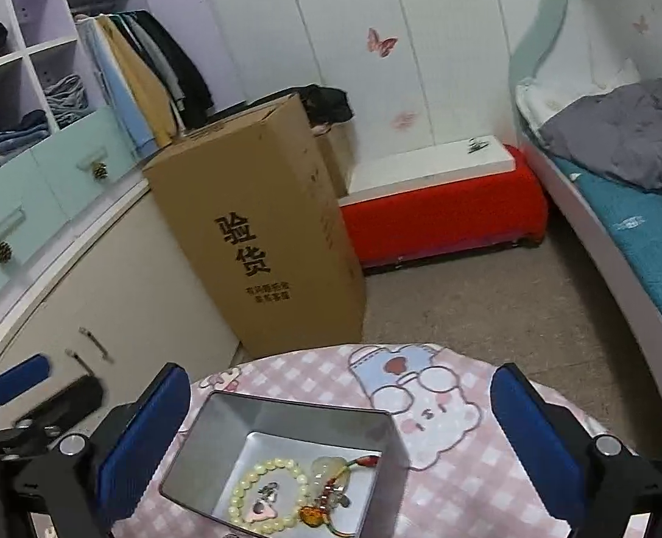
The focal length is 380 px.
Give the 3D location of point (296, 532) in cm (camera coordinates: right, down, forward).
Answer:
(-2.6, 18.7, 21.8)

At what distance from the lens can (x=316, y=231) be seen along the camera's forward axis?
106.7 centimetres

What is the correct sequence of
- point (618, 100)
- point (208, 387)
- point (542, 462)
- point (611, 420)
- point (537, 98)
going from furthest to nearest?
point (537, 98), point (618, 100), point (611, 420), point (208, 387), point (542, 462)

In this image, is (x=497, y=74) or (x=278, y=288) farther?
(x=497, y=74)

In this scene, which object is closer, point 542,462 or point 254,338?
point 542,462

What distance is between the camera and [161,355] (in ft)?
3.296

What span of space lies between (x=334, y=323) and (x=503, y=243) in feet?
2.639

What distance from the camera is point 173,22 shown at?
1.236 metres

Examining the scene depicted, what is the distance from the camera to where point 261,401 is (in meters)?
0.250

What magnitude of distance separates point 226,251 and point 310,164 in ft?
1.212

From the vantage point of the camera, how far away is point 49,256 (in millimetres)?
782

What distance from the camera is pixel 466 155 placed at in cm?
135.4

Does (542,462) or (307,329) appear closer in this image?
(542,462)

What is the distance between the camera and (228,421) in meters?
0.278

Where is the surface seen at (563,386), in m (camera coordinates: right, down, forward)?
(0.668, 0.343, 0.899)

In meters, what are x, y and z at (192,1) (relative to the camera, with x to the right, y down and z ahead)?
(-0.578, -1.096, 1.187)

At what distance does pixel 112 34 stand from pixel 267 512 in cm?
139.1

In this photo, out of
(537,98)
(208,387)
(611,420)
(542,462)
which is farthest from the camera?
(537,98)

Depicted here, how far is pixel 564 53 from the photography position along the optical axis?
1159 mm

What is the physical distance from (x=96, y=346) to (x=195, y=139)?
641mm

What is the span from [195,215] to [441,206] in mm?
852

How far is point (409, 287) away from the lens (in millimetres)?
1474

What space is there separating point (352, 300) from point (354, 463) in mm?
1043
